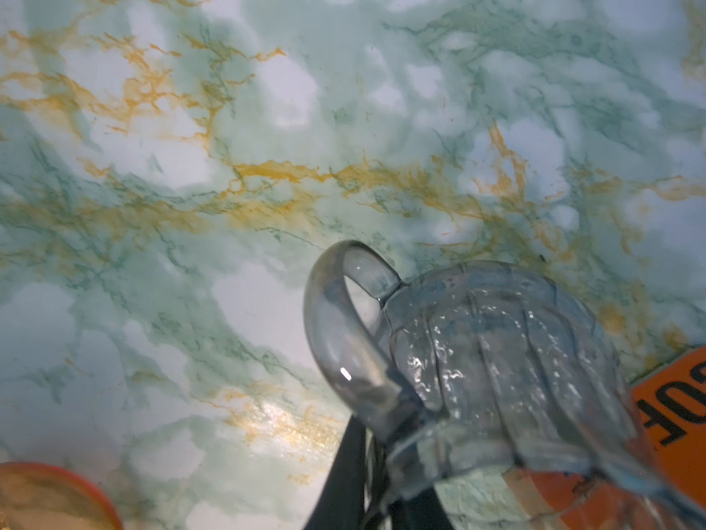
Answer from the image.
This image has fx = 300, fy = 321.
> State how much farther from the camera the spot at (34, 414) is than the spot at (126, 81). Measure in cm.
Depth difference is 3 cm.
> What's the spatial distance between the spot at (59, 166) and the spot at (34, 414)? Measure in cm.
roughly 12 cm
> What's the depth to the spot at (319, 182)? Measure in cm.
15 cm, roughly.
